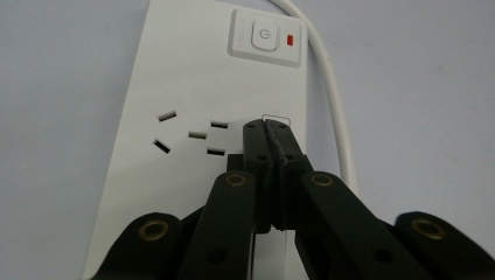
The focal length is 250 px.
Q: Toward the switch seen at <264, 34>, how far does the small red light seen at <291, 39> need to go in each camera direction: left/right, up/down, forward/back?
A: Left: 1.5 centimetres, up: 0.1 centimetres, back: 0.3 centimetres.
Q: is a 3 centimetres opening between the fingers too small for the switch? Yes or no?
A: No.
